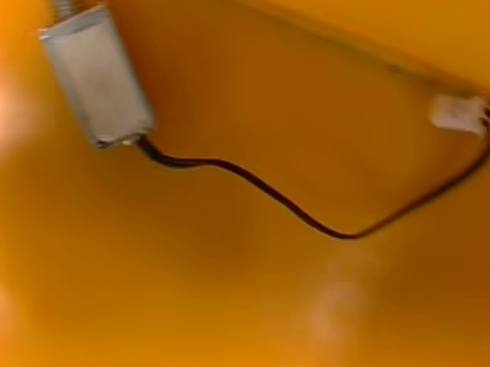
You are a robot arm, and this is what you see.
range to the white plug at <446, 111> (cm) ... 11.7
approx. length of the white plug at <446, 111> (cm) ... 1.0
